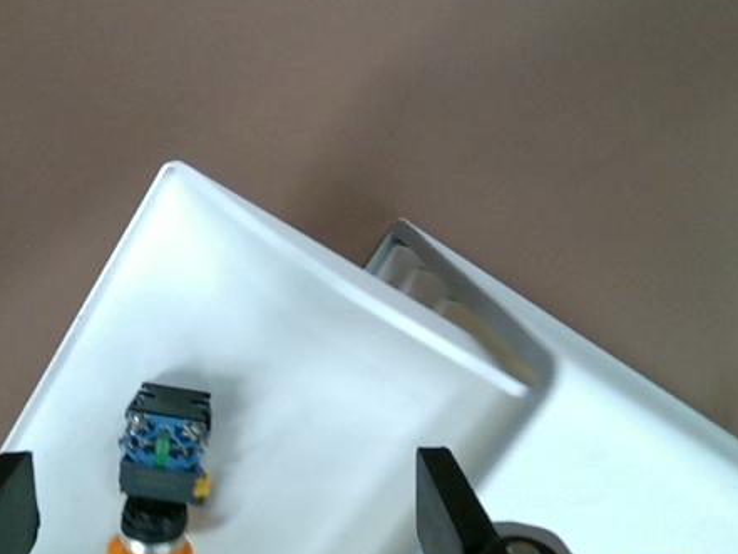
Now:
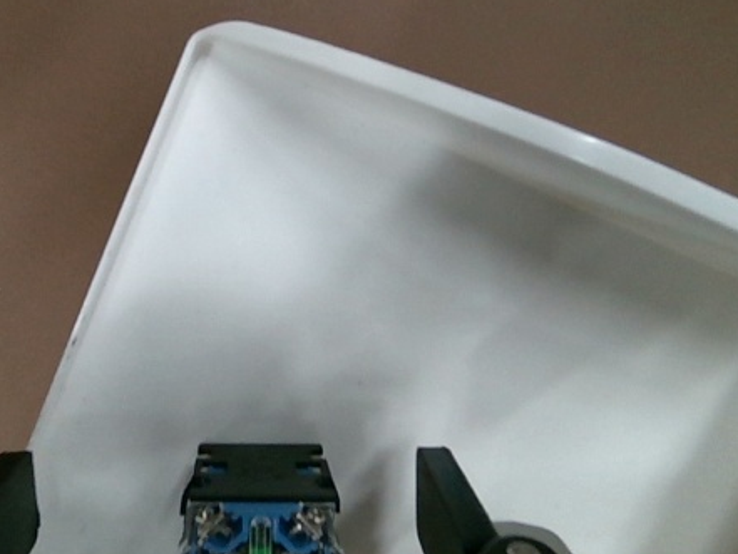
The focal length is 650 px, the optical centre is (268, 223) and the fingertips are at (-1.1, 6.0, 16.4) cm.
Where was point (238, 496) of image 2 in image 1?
[155, 412]
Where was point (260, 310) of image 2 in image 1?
[186, 311]
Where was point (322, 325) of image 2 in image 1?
[220, 329]
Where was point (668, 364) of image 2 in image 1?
[414, 379]
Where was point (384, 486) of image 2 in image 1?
[245, 421]
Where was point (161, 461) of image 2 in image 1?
[121, 386]
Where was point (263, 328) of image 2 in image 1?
[187, 321]
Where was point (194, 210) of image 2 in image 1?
[157, 252]
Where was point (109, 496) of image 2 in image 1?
[90, 402]
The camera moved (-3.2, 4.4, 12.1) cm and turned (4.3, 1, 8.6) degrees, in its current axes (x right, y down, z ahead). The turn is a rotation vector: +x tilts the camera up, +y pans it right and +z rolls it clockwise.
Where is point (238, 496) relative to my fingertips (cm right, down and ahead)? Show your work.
Same point in image 1: (155, 412)
Lens distortion: small
Without the rotation = (155, 412) rotated by (-4.3, -1, -8.6) degrees = (174, 483)
Shift in x = 174 - 238 = -64 px
Pixels from centre = 174 - 268 = -94 px
Depth = (focal length * move right - pixels from centre * move ahead) / shift = (650 * (-3.2) - (-94) * 12.1) / (-64) = (-2080 - (-1137.4)) / (-64) = -942.6 / (-64) = 14.7 cm
Right of the camera = (x - centre x) * depth / focal length = (238 - 268) * 14.7 / 650 = -0.7 cm
Down from the camera = (y - centre y) * depth / focal length = (496 - 223) * 14.7 / 650 = 6.2 cm
From the fingertips = (right, down, depth) - fingertips = (-0.7, 6.2, 14.7) - (-1.1, 6.0, 16.4) = (0.4, 0.2, -1.7) cm
Would closing now pinch that exact spot? yes
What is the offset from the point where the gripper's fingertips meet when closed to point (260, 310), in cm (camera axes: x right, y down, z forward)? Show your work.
Same point in image 1: (186, 311)
Lens distortion: small
Without the rotation = (186, 311) rotated by (-4.3, -1, -8.6) degrees = (191, 374)
Shift in x = 191 - 260 = -69 px
Pixels from centre = 191 - 268 = -77 px
Depth = (focal length * move right - pixels from centre * move ahead) / shift = (650 * (-3.2) - (-77) * 12.1) / (-69) = (-2080 - (-931.7)) / (-69) = -1148.3 / (-69) = 16.6 cm
Right of the camera = (x - centre x) * depth / focal length = (260 - 268) * 16.6 / 650 = -0.2 cm
Down from the camera = (y - centre y) * depth / focal length = (310 - 223) * 16.6 / 650 = 2.2 cm
From the fingertips = (right, down, depth) - fingertips = (-0.2, 2.2, 16.6) - (-1.1, 6.0, 16.4) = (0.9, -3.8, 0.2) cm
Would closing now pinch that exact spot? no
